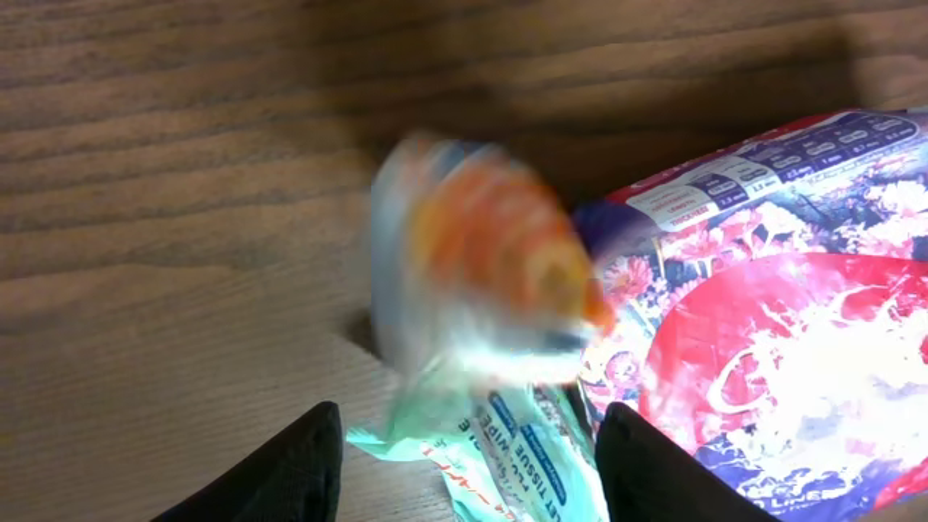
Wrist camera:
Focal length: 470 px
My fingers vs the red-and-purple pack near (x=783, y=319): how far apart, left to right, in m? It's 0.086 m right.
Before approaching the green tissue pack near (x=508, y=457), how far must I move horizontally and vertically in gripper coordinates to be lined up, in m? It's 0.013 m right and 0.042 m down in the gripper's frame.
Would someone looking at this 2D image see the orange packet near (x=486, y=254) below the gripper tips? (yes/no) No.
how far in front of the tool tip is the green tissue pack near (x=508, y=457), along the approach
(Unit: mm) Roughly 30 mm ahead of the tips.
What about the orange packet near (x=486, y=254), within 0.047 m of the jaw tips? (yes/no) No.
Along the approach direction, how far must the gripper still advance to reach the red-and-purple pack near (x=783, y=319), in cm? Something like 3.5 cm.
